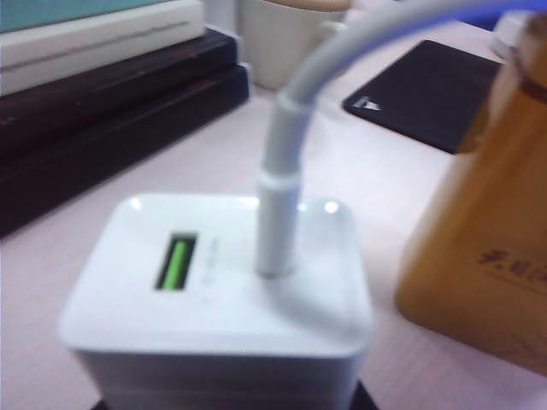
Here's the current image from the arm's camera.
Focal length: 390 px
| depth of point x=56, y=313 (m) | 0.154 |
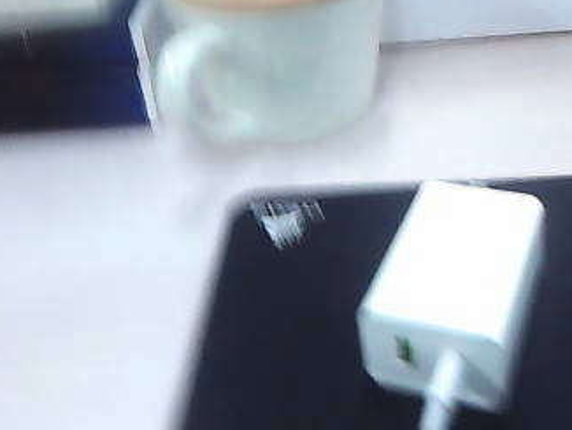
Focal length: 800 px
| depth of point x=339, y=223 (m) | 0.322 |
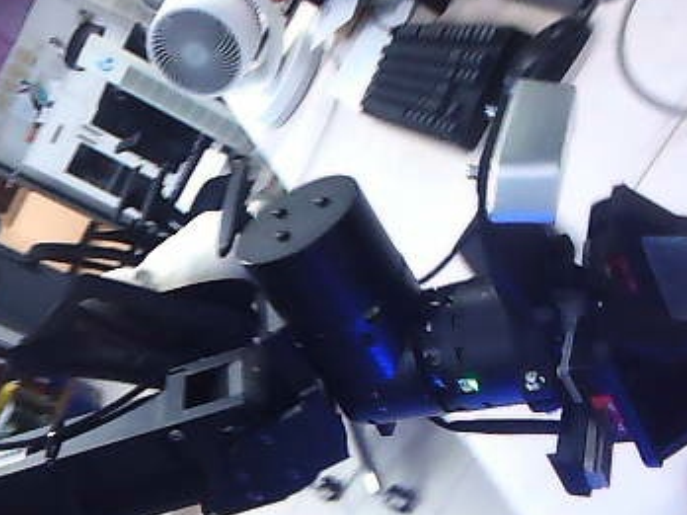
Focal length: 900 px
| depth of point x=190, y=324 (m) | 1.809 |
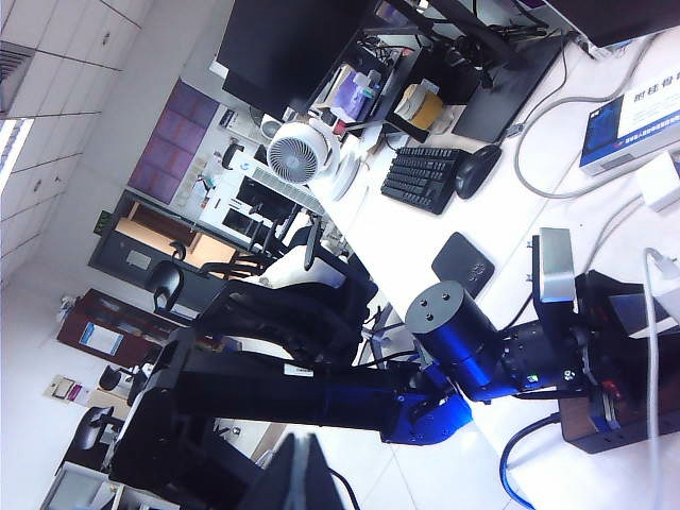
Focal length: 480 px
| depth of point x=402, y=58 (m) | 1.247 |
